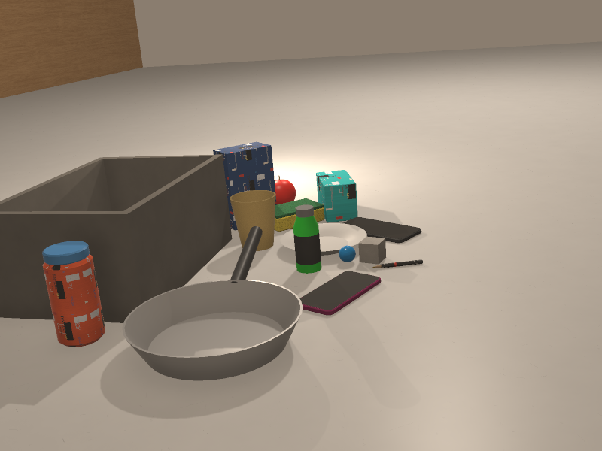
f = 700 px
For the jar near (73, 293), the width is sixty-four millimetres.
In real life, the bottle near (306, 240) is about one hundred sixteen millimetres long.
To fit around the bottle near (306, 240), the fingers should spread forty-one millimetres.
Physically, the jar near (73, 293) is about one hundred forty-six millimetres in length.
